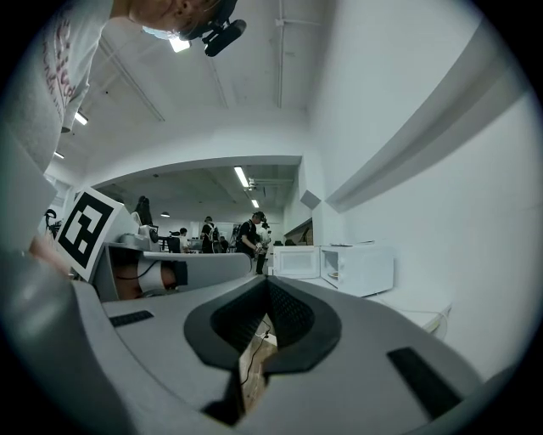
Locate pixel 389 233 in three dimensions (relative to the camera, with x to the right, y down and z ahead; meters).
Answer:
(0.732, 0.118, 0.625)

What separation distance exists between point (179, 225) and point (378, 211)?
6.190m

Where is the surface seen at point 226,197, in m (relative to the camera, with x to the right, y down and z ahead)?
(-1.828, -0.696, 5.148)

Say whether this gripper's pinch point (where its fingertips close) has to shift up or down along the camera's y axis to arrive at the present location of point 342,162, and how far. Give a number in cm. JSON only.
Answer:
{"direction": "up", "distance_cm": 47.1}

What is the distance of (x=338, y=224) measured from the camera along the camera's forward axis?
1278 mm

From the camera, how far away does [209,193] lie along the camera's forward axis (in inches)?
196.29

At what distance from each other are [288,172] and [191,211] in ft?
14.010

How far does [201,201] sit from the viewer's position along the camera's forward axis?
4989 mm

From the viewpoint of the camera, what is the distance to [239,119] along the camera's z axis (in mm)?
1789

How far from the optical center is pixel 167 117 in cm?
192.7

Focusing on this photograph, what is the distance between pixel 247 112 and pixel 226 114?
380mm

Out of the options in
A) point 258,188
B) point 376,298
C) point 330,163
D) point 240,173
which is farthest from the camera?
point 258,188

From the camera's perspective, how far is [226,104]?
179.2 cm

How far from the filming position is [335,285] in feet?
2.199

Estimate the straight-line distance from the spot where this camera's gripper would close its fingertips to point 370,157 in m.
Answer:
0.835

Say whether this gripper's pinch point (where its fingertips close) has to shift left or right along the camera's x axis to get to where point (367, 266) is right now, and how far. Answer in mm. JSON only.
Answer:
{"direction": "right", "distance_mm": 476}

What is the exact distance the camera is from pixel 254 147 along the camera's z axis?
1652mm

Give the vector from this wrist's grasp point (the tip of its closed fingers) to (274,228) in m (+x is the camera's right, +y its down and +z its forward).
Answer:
(0.155, 0.525, 5.198)

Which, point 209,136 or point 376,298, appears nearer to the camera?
point 376,298

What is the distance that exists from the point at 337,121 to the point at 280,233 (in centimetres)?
462.6

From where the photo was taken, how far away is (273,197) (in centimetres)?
545.2

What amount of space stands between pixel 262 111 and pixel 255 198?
357.2cm

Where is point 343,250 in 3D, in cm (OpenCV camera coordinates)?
(35.9, 17.9, 57.6)

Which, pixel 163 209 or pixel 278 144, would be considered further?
pixel 163 209

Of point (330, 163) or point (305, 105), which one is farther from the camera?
point (305, 105)

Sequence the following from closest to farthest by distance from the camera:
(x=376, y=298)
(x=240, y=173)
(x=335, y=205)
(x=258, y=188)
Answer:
1. (x=376, y=298)
2. (x=335, y=205)
3. (x=240, y=173)
4. (x=258, y=188)

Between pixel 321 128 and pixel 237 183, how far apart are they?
142.57 inches
